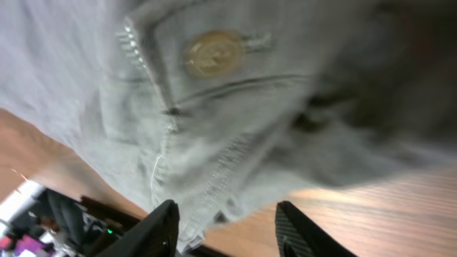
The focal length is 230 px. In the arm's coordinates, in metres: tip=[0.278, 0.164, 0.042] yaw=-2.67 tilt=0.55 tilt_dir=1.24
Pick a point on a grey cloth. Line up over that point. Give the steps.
Grey cloth: at (219, 155)
Going straight down, the gripper lands at: (266, 125)
Gap right in the picture ≈ -0.029 m
Gap up in the picture ≈ -0.039 m
Picture right, in the arm's axes = (cos(yaw), sin(yaw)) = (cos(-2.67), sin(-2.67)) = (-0.891, -0.454)
Picture up, in the arm's axes = (-sin(yaw), cos(yaw)) = (0.454, -0.891)
Move = gap right × picture right + gap up × picture up = -0.029 × (-0.891, -0.454) + (-0.039) × (0.454, -0.891) = (0.008, 0.048) m
Goal = tip + move = (0.278, 0.164) + (0.008, 0.048) = (0.286, 0.212) m
Length of the move = √(0.008² + 0.048²) = 0.049 m
Lined up before moving (within 0.02 m)? 0.049 ≥ 0.02, so no
